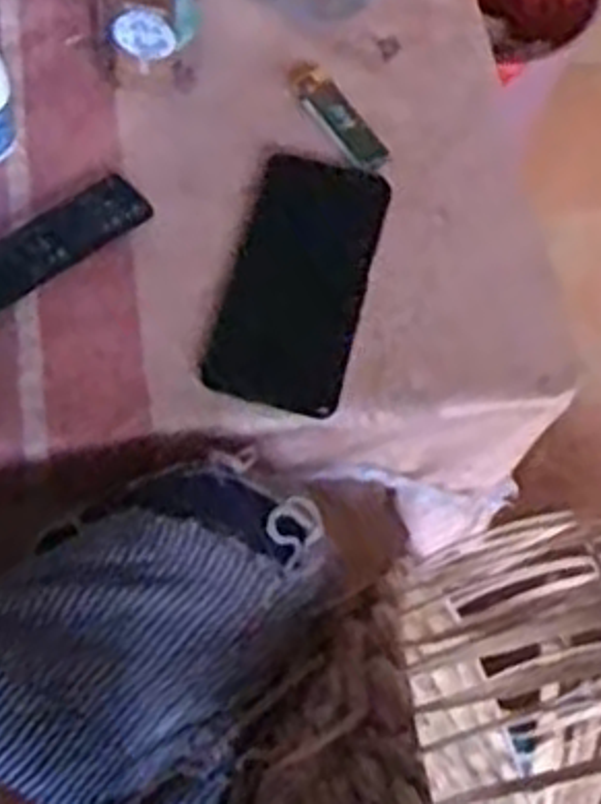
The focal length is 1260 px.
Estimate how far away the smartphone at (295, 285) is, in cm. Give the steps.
Edge pixels: (326, 161), (264, 405)
True span across the line of sight ≈ 14.6 cm
Apparent span = sqrt((326 - 264)^2 + (405 - 161)^2) = 252 px
Depth = focal length * true span / apparent span = 1260 * 14.6 / 252 = 73.0 cm
